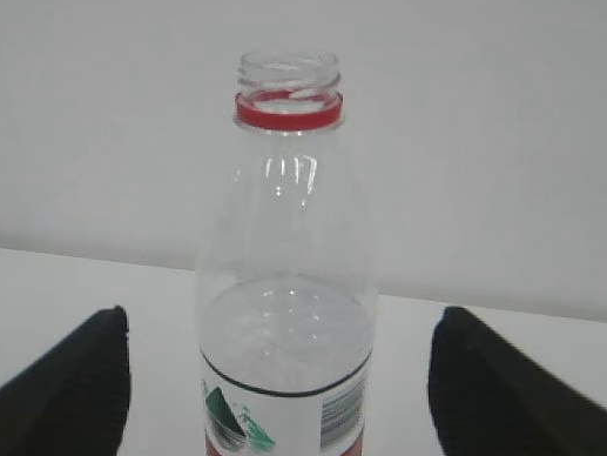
For the spot at pixel 503,332 versus the spot at pixel 274,127, the deeper object is the spot at pixel 503,332.
Comparing how far the spot at pixel 330,199 and the spot at pixel 363,380 are from the camera, the nearer is the spot at pixel 363,380.
Checking the spot at pixel 346,247 against the spot at pixel 304,363, the farther from the camera turns out to be the spot at pixel 346,247.
